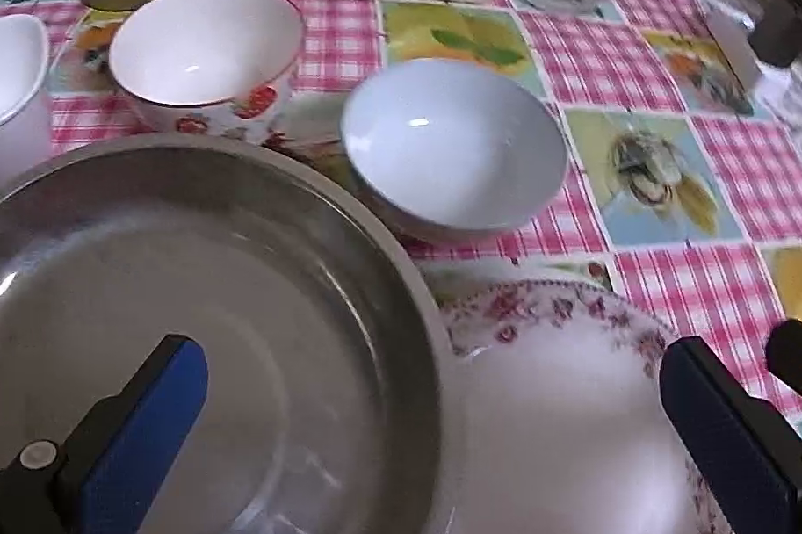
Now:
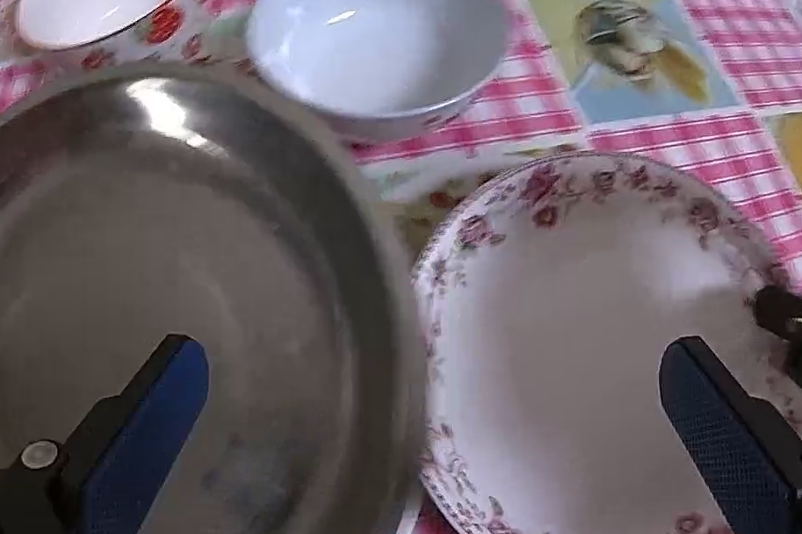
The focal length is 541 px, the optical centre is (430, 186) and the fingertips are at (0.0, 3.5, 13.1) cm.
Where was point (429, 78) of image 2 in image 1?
[488, 195]
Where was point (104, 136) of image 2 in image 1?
[178, 196]
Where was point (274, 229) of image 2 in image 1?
[327, 308]
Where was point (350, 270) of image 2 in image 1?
[396, 351]
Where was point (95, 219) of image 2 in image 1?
[153, 269]
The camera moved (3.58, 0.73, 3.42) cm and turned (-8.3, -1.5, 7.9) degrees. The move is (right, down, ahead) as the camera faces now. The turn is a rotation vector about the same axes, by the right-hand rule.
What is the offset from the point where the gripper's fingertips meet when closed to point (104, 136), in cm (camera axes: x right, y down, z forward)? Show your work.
Same point in image 1: (178, 196)
Lens distortion: too large to triangulate
Depth ~ 19.0 cm
Right of the camera ~ -13.2 cm
Down from the camera ~ -2.0 cm
Offset = (right, down, depth) - fingertips = (-13.2, -2.0, 19.0) - (0.0, 3.5, 13.1) = (-13.2, -5.5, 5.9) cm
Between the fingers? no
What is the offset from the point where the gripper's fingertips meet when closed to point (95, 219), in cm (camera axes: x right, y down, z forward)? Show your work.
Same point in image 1: (153, 269)
Lens distortion: too large to triangulate
Depth ~ 18.6 cm
Right of the camera ~ -13.4 cm
Down from the camera ~ 1.3 cm
Offset = (right, down, depth) - fingertips = (-13.4, 1.3, 18.6) - (0.0, 3.5, 13.1) = (-13.4, -2.2, 5.5) cm
Between the fingers? no
